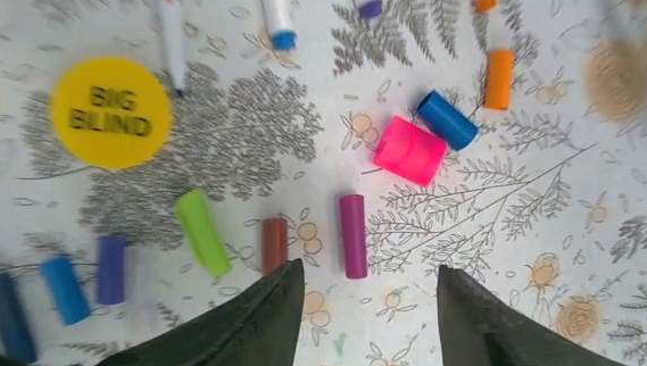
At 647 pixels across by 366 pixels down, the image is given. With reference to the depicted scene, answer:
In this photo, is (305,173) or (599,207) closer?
(305,173)

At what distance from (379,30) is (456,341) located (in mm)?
183

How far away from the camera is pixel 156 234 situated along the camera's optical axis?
0.787 feet

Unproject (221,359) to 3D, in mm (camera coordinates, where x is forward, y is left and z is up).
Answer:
(78, 16, -28)

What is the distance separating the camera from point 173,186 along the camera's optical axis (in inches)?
9.47

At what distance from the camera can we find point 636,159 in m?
0.27

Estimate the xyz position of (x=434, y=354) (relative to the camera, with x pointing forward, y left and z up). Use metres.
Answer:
(0.258, -0.061, -0.094)

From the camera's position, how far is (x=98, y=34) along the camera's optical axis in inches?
9.28

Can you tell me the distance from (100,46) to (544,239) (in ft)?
0.81

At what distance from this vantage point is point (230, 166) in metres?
0.24

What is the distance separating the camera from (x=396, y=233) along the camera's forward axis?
0.834 feet

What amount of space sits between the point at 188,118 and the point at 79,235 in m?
0.07

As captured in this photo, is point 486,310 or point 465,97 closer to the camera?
point 486,310

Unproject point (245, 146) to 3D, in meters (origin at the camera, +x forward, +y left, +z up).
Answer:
(0.244, 0.037, 0.017)

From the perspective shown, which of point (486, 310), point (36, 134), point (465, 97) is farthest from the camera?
point (465, 97)

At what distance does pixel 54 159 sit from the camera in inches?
9.21

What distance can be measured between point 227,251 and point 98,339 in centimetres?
7.2

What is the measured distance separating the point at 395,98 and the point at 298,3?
0.07 meters

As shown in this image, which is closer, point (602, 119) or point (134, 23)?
point (134, 23)

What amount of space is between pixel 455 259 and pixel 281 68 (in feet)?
0.44

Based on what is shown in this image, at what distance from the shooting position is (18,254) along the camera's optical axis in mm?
233

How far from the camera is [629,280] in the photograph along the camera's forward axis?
0.27 metres

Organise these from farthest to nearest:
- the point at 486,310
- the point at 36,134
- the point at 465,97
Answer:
the point at 465,97, the point at 36,134, the point at 486,310
